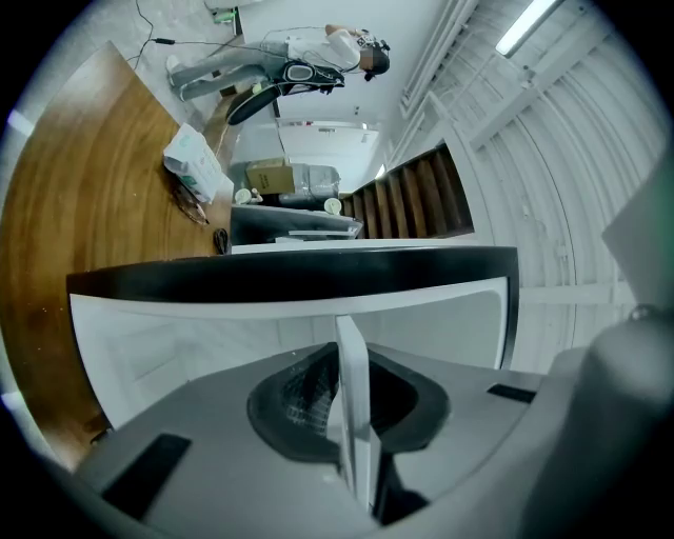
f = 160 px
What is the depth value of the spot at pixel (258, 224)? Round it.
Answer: 51 in
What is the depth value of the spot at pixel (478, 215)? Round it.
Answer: 52 in
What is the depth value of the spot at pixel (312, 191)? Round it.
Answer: 81 in
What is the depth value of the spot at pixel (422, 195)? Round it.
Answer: 82 in
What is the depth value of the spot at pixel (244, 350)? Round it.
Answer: 10 in
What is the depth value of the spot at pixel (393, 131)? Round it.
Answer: 106 in
